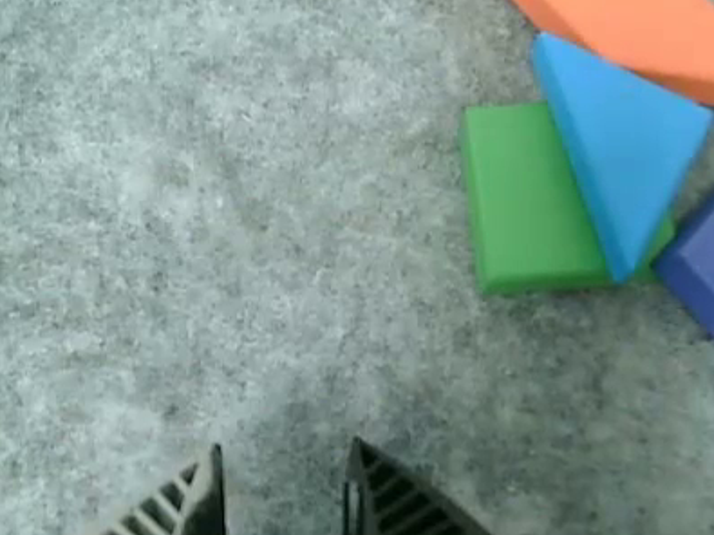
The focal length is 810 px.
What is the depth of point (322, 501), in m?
0.143
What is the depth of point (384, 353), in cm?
14.8
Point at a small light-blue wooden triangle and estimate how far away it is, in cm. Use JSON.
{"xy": [624, 143], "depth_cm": 13.7}
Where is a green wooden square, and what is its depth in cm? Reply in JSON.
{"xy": [525, 197], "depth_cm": 14.3}
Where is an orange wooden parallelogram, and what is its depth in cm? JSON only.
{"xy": [624, 8], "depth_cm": 14.7}
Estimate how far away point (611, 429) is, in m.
0.143
